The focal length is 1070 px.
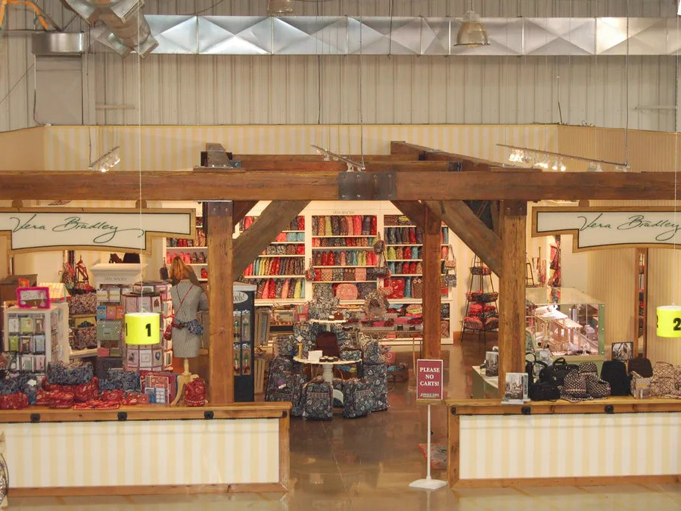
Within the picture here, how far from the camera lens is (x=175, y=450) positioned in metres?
9.72

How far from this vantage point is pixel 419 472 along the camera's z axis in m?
10.4

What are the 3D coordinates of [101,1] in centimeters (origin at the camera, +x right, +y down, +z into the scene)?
(-197, -209, 882)

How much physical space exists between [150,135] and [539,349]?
7924mm

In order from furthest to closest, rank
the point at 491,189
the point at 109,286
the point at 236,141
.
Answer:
1. the point at 236,141
2. the point at 109,286
3. the point at 491,189

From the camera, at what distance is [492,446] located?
32.3 ft

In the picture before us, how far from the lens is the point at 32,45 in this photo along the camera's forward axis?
1755 cm

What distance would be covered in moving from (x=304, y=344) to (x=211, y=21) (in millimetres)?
5983

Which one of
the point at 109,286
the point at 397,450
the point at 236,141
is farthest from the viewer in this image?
the point at 236,141

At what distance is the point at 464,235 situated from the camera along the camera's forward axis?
33.8ft

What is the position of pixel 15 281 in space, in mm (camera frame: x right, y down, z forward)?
(-4051, 330, 13382)

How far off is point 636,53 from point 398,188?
29.3 feet

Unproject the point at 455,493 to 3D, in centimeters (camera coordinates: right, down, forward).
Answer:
(105, 217, 969)

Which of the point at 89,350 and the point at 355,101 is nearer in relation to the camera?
the point at 89,350

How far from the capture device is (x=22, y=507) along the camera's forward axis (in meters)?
9.37

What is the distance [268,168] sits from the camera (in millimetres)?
13660

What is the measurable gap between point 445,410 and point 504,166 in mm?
3828

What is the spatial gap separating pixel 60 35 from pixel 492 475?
36.1ft

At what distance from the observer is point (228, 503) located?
31.1 ft

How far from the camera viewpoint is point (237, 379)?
12744mm

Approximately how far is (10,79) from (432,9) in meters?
7.10

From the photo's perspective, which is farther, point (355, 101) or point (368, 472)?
point (355, 101)

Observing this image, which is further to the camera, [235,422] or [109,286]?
[109,286]
